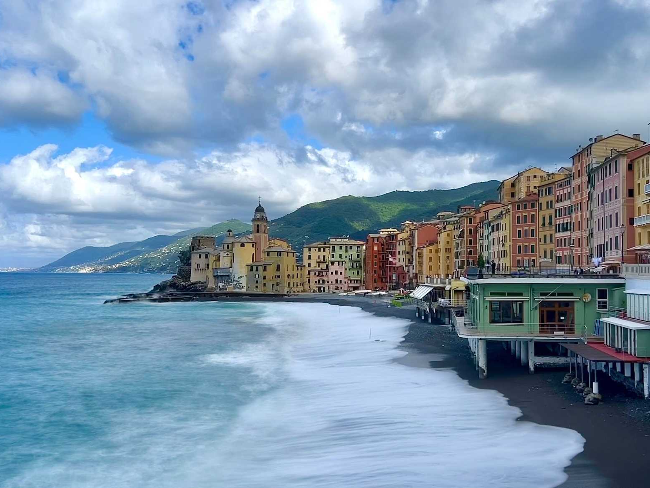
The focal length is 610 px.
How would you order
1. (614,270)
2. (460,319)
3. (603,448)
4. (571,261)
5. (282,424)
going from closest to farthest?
(603,448) → (282,424) → (460,319) → (614,270) → (571,261)

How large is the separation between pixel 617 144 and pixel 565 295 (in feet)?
117

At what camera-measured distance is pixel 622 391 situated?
29.1 meters

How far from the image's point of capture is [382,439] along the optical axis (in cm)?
2529

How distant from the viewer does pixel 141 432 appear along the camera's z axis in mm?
30335

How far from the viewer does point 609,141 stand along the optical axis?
6422cm

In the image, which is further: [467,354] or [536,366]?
[467,354]

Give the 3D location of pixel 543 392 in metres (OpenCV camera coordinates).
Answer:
(10.99, 7.45, 30.76)

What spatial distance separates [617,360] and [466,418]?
740cm

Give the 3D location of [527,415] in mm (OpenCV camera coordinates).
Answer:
(8978, 7593, 27089)

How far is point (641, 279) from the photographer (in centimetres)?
3266

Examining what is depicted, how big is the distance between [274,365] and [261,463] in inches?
916

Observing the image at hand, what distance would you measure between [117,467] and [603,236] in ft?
165

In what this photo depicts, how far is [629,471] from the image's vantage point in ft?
64.0

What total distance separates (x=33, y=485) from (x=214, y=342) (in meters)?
39.7

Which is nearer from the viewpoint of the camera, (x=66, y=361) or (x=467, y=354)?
(x=467, y=354)

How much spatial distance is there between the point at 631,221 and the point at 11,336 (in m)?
69.3

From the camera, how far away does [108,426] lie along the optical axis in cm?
3162

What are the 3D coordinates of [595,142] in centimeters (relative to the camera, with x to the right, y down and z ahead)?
(2850, -1065, 6436)

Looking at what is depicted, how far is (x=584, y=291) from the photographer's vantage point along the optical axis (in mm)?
35891

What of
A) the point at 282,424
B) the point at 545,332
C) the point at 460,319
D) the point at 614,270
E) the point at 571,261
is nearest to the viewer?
the point at 282,424

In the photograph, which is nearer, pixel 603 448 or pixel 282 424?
pixel 603 448

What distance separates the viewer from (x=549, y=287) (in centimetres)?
3619
